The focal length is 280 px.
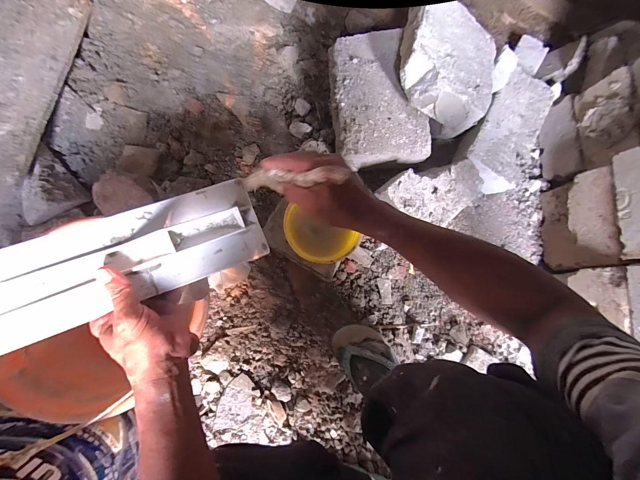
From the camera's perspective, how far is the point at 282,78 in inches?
27.20

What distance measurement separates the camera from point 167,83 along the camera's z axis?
0.665 m

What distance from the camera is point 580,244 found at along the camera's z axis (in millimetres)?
557

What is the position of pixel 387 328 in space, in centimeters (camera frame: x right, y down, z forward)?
(15.0, 19.8, 63.1)

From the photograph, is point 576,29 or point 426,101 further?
point 576,29

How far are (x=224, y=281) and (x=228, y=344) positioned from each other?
0.139 m

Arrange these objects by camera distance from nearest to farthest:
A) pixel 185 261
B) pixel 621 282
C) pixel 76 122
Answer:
pixel 185 261 → pixel 621 282 → pixel 76 122

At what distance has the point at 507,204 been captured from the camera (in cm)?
67.6

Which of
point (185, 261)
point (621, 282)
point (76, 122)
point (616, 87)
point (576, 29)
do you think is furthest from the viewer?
point (576, 29)

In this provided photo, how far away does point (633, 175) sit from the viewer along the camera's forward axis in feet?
1.528

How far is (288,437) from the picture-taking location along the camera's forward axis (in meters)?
0.574

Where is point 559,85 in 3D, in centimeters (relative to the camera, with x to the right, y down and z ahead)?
(55.8, -36.0, 66.0)

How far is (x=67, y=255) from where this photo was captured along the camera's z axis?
28.2cm

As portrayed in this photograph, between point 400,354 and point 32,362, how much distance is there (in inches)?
24.72

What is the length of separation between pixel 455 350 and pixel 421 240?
16.52 inches

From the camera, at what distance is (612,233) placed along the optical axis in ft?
1.621

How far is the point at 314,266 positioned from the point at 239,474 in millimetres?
337

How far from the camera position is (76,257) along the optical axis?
0.284m

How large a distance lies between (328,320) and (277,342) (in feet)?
0.395

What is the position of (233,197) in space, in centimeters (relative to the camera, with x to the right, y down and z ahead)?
(-11.9, -5.9, 38.8)

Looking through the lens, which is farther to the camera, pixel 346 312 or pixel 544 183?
pixel 544 183

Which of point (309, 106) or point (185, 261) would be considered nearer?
point (185, 261)

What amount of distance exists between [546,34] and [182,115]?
0.959m
